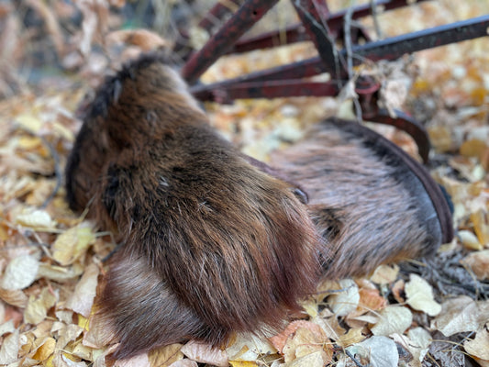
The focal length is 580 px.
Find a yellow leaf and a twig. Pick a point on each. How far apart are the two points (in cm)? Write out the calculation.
Yellow leaf: pixel (72, 244), depth ≈ 67.0 cm
Twig: pixel (55, 172), depth ≈ 82.4 cm
Offset across the image ≈ 11.0 cm
Depth offset = 82.4 − 67.0 = 15.4 cm
Distance = √(offset across the image² + depth offset²) = √(11.0² + 15.4²) = 18.9 cm
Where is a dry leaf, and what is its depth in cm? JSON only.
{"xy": [84, 292], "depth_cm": 61.7}
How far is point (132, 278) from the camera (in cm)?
57.1
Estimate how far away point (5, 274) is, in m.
0.635
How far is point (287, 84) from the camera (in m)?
0.743
